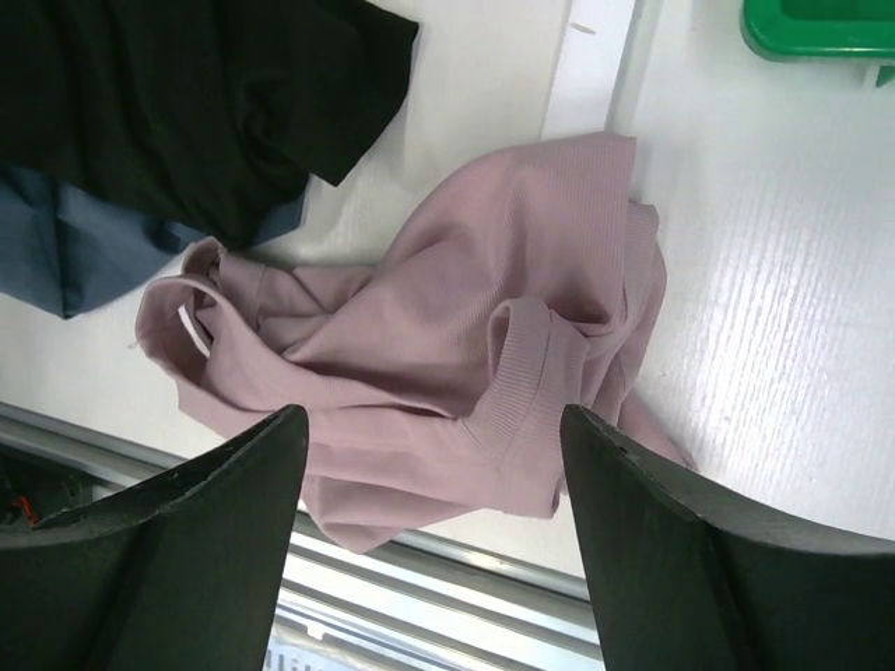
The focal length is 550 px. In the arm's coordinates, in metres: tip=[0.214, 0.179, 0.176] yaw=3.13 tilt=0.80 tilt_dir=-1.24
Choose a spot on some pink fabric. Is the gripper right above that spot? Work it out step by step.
Pink fabric: at (434, 364)
Spot straight below the gripper: (492, 370)
Offset right in the picture ~ -0.043 m
Offset up in the picture ~ -0.008 m
Picture right, in the arm's axes = (cos(yaw), sin(yaw)) = (cos(3.13), sin(3.13)) = (-1.000, 0.012)
Picture up, in the arm's axes = (-sin(yaw), cos(yaw)) = (-0.012, -1.000)
Move = offset right * picture right + offset up * picture up = -0.043 * (-1.000, 0.012) + (-0.008) * (-0.012, -1.000) = (0.043, 0.007) m
Target = tip + move = (0.214, 0.179) + (0.043, 0.007) = (0.257, 0.186) m
Length of the move = sqrt(0.043**2 + 0.007**2) = 0.044 m
Lined up (within 0.02 m)? 0.044 >= 0.02, so no
